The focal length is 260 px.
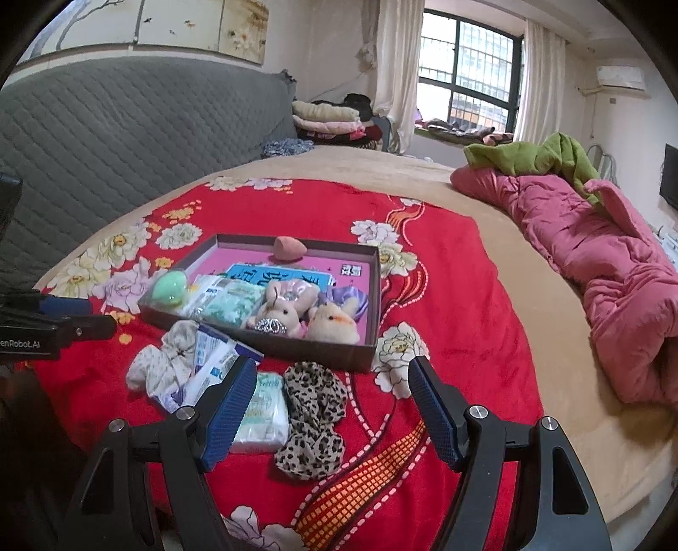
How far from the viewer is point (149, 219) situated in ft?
1.65

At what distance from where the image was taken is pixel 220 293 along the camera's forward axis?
0.29 metres

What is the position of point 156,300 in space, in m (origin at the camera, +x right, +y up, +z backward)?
(-0.212, -0.012, -0.261)

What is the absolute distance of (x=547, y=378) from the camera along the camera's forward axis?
0.839 feet

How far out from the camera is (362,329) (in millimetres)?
297

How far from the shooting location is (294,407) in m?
0.20

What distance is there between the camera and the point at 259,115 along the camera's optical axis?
1201 mm

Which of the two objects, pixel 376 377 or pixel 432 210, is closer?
pixel 376 377

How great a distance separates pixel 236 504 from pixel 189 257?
0.36 m

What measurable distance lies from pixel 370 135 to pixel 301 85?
99.5 centimetres

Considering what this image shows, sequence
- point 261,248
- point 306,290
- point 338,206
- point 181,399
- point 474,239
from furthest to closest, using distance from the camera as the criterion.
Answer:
point 338,206
point 474,239
point 261,248
point 306,290
point 181,399

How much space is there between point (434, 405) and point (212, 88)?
130.7 cm

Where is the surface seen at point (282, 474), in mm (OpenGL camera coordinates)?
(-42, -146, -168)

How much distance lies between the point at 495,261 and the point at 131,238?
80.4 centimetres

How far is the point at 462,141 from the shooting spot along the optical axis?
7.441ft

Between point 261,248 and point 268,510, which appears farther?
point 261,248

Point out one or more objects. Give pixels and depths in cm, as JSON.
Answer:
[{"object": "green tissue pack", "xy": [263, 411], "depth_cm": 19.6}, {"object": "leopard-print scrunchie", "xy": [314, 420], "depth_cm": 19.4}]

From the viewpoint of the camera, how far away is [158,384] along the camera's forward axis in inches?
7.82
